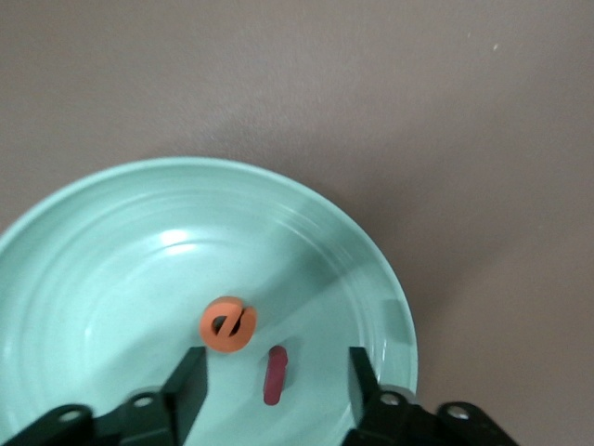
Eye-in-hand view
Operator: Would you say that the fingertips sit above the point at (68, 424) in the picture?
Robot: yes
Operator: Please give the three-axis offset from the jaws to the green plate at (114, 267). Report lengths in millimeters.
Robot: 73 millimetres to the left, 45 millimetres up, 0 millimetres back
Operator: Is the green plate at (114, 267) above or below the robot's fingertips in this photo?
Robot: above
